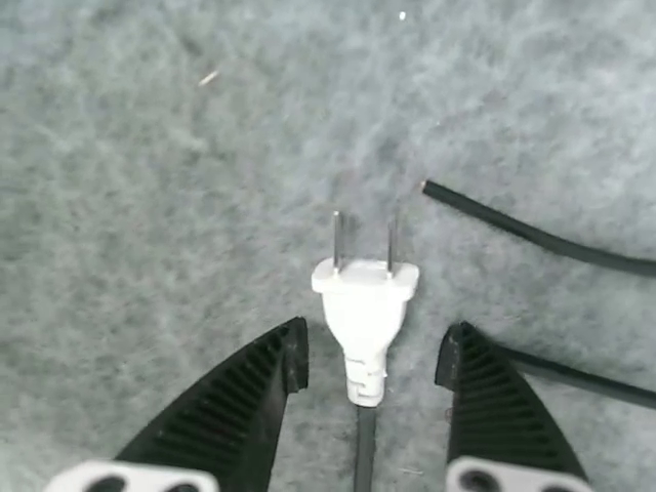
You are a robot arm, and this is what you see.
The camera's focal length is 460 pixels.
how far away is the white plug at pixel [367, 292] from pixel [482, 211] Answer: 3 cm.
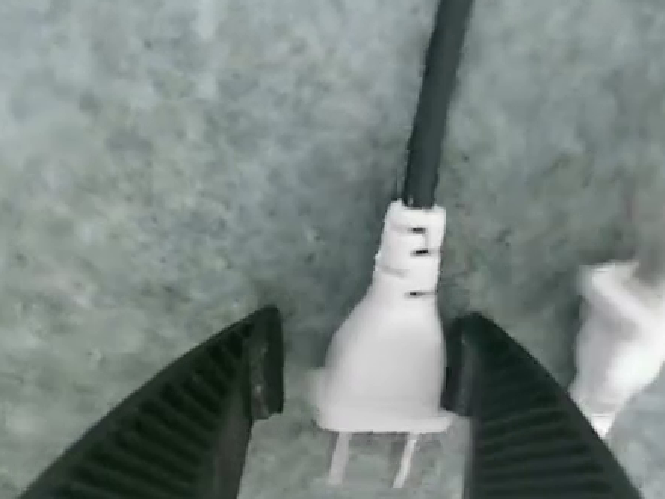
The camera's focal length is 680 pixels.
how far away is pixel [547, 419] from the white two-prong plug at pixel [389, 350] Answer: 3 cm.
